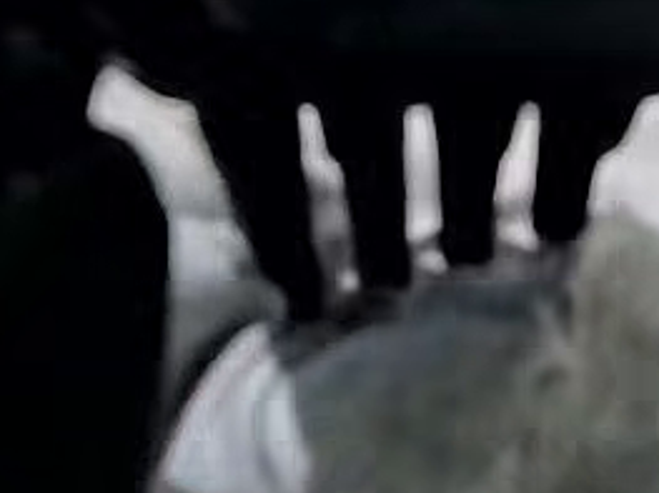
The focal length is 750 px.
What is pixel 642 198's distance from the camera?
0.486 feet

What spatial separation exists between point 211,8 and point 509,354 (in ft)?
0.232

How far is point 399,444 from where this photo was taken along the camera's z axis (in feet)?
0.352

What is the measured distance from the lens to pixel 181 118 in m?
0.172

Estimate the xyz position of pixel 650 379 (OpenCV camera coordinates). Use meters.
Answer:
(0.050, 0.021, 0.112)

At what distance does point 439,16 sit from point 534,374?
2.64 inches

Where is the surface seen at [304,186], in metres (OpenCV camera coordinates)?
(-0.003, -0.009, 0.116)

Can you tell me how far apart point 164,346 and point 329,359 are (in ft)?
0.151

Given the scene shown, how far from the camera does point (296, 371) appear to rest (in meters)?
0.121

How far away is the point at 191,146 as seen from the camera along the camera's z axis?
0.169 metres

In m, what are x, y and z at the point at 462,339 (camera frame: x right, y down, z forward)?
(0.021, 0.014, 0.115)

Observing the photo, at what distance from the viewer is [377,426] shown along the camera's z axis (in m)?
0.110

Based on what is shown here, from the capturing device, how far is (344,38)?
6.6cm

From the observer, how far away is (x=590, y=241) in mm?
122

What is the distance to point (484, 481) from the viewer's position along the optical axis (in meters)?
0.103
